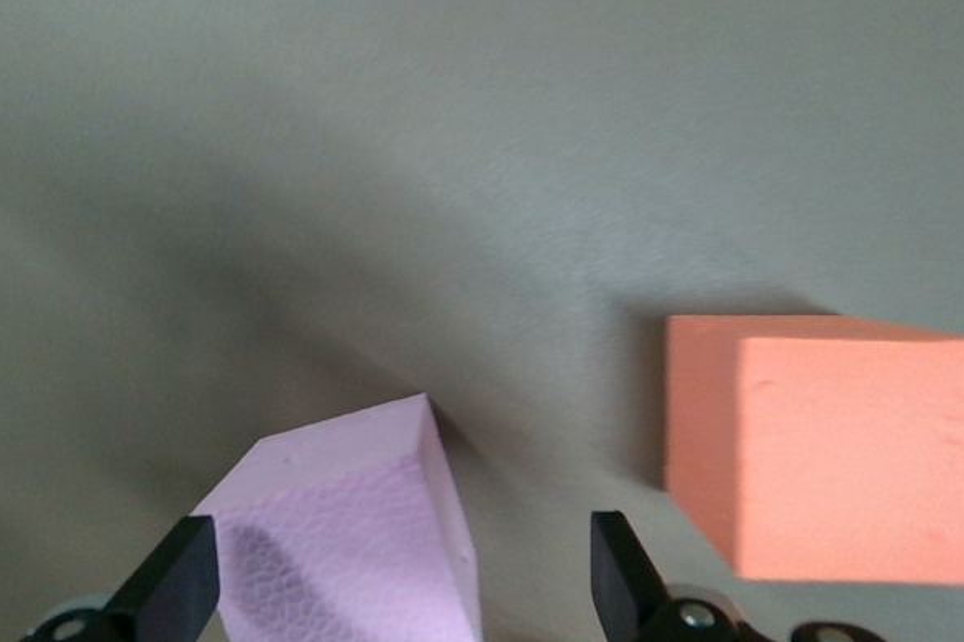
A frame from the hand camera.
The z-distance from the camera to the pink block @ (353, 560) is 14.3cm.
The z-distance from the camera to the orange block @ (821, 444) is 14.8cm.
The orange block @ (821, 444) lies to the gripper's right.
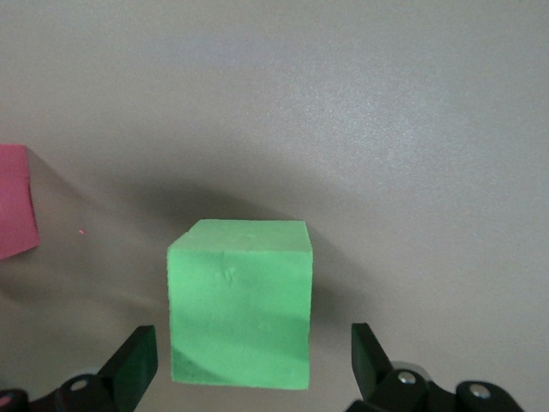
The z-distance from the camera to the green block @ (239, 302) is 12.7cm.
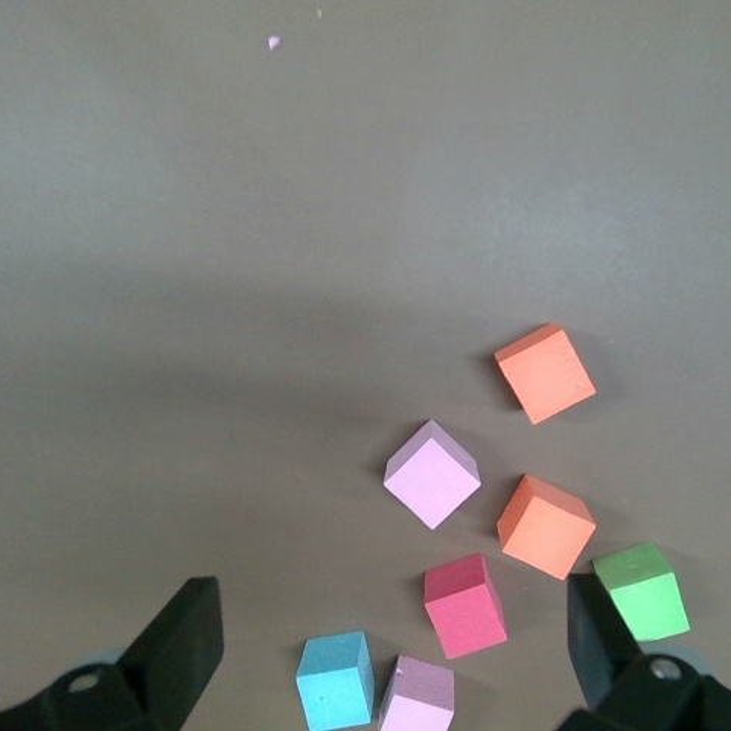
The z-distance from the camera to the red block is 52.8cm.
